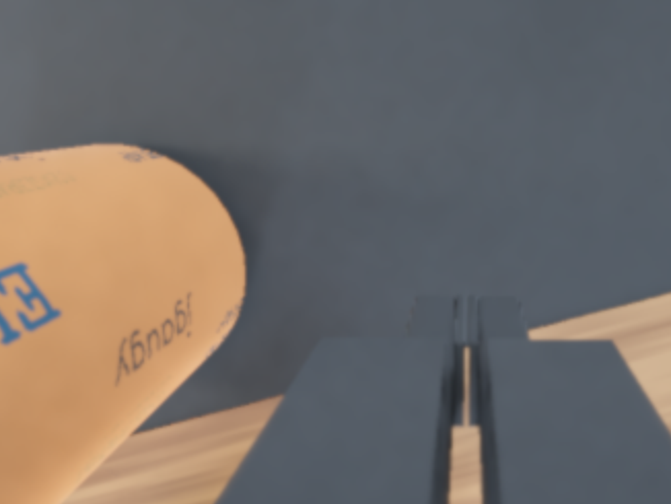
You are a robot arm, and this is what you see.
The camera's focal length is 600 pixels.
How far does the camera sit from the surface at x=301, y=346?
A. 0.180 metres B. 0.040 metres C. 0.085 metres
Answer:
A.
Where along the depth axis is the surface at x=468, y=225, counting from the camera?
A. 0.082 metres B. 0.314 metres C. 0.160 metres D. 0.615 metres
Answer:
C.
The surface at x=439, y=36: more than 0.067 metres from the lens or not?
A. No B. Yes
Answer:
B.
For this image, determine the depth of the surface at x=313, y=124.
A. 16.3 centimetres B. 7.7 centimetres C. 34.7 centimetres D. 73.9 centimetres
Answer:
A.
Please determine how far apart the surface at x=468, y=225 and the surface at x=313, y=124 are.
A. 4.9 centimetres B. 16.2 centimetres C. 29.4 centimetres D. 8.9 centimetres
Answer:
A.
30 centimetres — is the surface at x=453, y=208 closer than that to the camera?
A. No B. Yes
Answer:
B.
